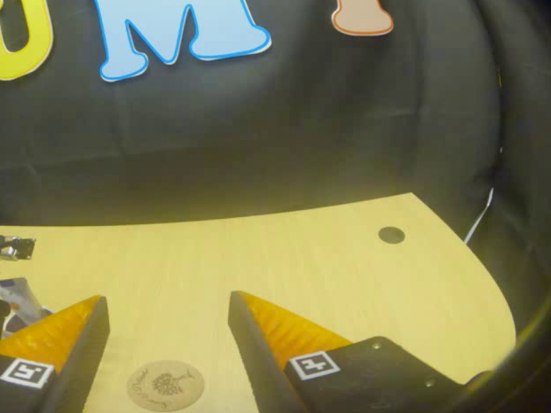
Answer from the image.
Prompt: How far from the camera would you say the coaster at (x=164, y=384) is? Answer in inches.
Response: ~10.6 inches.

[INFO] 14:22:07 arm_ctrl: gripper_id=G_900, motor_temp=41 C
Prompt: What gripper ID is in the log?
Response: G_900

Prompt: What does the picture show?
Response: A gripper with two fingers is held over a light wooden table with a round brown disc on it, in front of a dark cloth backdrop with colourful letters.

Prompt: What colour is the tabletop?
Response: Light yellowish wood

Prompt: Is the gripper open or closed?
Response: Open

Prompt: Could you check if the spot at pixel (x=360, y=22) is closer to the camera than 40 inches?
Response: Yes.

